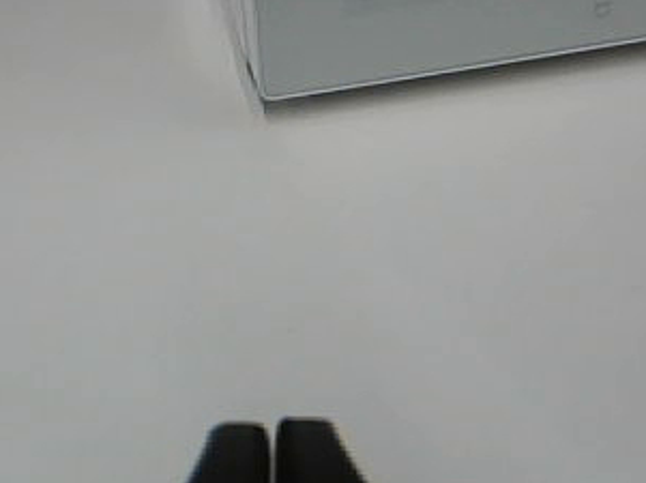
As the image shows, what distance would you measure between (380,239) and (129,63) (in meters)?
0.190

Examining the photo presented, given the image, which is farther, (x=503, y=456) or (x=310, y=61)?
(x=310, y=61)

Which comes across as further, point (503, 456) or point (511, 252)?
point (511, 252)

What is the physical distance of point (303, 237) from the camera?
48.9 cm

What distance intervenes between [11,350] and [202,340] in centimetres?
8.2

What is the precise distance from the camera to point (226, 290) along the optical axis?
1.539ft

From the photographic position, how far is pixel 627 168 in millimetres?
510

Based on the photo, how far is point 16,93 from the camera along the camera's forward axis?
56.7 cm

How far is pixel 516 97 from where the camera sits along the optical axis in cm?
54.6

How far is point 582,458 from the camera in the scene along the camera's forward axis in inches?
16.12

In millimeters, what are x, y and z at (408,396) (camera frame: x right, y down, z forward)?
(34, 62, 430)

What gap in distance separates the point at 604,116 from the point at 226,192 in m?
0.191

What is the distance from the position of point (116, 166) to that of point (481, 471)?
0.237 m

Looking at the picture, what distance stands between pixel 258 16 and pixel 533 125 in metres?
0.148

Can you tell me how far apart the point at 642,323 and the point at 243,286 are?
170 mm

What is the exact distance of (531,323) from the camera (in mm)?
452

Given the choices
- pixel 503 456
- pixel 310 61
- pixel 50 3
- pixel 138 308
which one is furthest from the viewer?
pixel 50 3

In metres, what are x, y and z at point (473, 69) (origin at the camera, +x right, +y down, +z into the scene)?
(0.078, -0.090, 0.557)

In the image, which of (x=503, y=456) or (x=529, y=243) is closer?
(x=503, y=456)

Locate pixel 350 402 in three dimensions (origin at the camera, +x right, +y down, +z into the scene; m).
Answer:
(0.011, 0.065, 0.428)

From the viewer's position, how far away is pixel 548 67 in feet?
1.838

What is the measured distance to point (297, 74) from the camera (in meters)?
0.523

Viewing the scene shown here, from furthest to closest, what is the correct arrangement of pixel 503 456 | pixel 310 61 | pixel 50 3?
pixel 50 3 → pixel 310 61 → pixel 503 456
